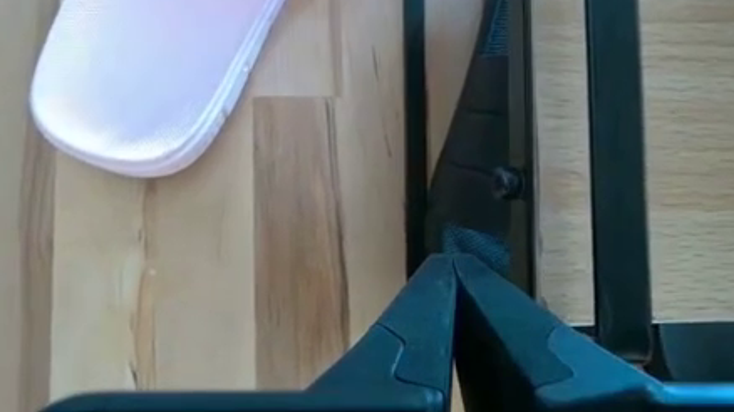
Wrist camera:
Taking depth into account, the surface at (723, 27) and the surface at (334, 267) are 18.9 cm apart.
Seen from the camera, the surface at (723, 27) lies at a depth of 13.8 cm.
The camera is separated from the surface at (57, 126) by 23.3 cm.
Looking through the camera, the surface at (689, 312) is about 13.1 cm away.
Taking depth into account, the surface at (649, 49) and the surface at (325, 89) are 17.0 cm apart.
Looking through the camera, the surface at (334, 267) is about 26.9 cm away.
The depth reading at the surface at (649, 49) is 13.5 cm.
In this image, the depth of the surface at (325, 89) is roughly 27.6 cm.
